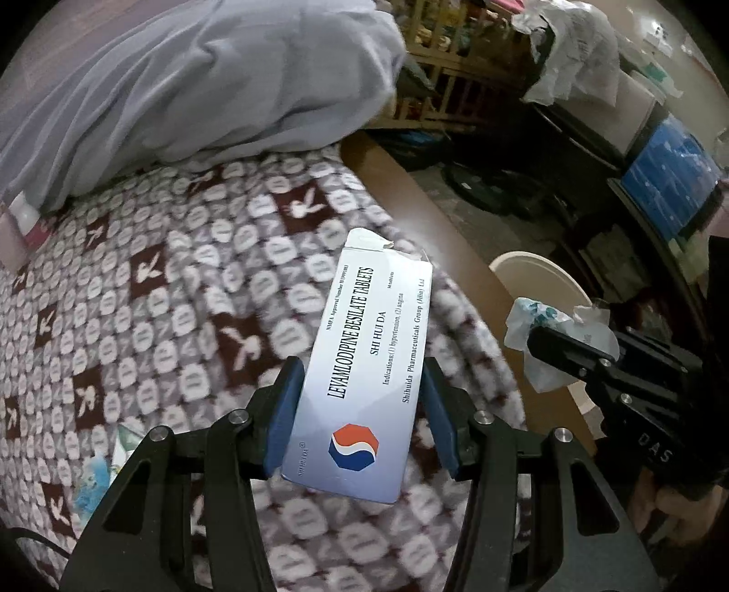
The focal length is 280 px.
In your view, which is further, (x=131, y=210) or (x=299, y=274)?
(x=131, y=210)

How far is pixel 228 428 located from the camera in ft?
0.226

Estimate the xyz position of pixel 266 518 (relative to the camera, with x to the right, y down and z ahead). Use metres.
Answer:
(-0.056, 0.132, 0.122)

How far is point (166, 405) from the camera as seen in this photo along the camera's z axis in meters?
0.160

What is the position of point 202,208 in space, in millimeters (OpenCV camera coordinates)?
(-162, -92, 245)

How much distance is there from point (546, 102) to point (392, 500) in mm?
1073

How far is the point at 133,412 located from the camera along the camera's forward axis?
154 mm

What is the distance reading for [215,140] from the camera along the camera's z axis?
0.801ft

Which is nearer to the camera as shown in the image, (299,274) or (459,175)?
(299,274)

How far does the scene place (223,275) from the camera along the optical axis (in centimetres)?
22.2

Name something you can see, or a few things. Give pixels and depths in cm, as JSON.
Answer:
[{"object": "patterned bedspread", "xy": [160, 296], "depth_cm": 20.6}, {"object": "white tablet box", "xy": [365, 364], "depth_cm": 10.5}]

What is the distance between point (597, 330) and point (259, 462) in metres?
0.151

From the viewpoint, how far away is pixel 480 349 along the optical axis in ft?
0.577

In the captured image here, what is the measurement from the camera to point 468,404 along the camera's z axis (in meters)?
0.082

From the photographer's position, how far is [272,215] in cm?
24.0

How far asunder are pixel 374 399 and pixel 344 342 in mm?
25

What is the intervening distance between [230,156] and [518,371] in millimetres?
364

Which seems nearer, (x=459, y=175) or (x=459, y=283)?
(x=459, y=283)
